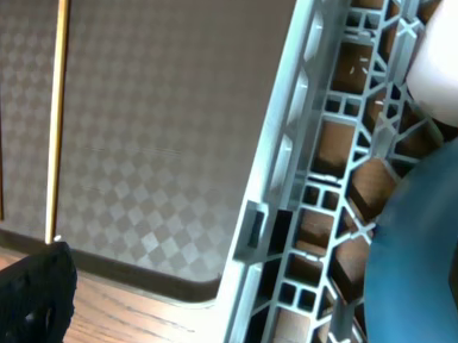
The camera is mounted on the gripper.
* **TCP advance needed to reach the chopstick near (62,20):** 0.310 m
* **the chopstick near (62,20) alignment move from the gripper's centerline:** 0.187 m to the left, 0.014 m up
